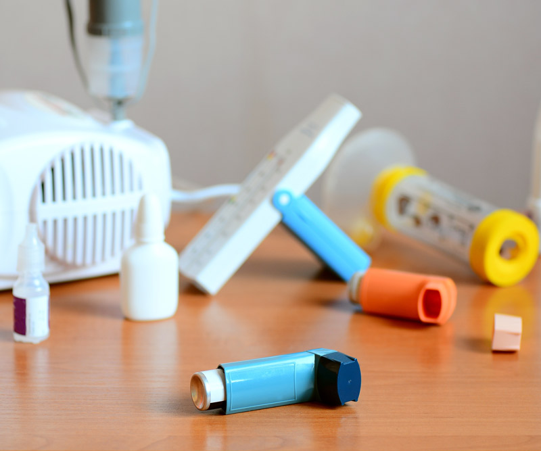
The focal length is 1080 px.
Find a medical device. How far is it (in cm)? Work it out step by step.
Pixel: (260, 194)
Endpoints: (193, 280), (349, 103)
Apparent span = sqrt((349 - 193)**2 + (280 - 103)**2) = 236 px
Real span ~ 17.5 cm
Depth = focal length * real span / apparent span = 1080 * 17.5 / 236 = 80.1 cm
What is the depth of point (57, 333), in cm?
72.4
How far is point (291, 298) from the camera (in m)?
0.801
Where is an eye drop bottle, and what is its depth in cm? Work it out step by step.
Pixel: (30, 290)
Endpoints: (30, 224), (30, 341)
Apparent span = 341 - 224 = 117 px
Real span ~ 7.6 cm
Depth = focal length * real span / apparent span = 1080 * 7.6 / 117 = 70.2 cm
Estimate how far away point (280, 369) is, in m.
0.619
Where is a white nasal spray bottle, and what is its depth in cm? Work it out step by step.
Pixel: (149, 268)
Endpoints: (149, 320), (150, 195)
Apparent span = sqrt((150 - 149)**2 + (320 - 195)**2) = 125 px
Real span ~ 8.5 cm
Depth = focal length * real span / apparent span = 1080 * 8.5 / 125 = 73.4 cm
